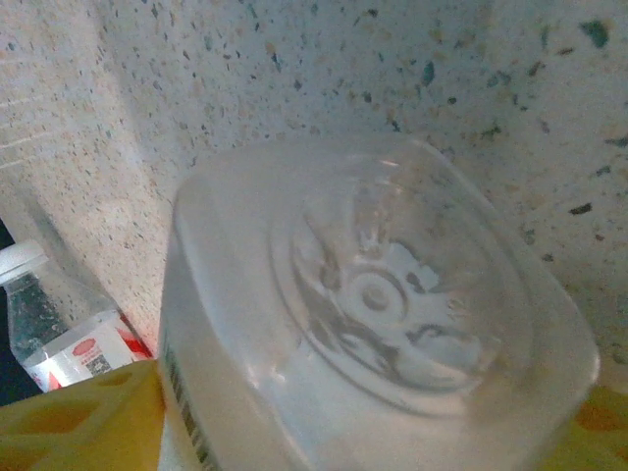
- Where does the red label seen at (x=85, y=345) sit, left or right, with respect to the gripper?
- left
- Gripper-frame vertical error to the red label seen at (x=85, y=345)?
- down by 9.8 centimeters
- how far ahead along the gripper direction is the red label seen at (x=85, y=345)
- roughly 12.1 centimeters
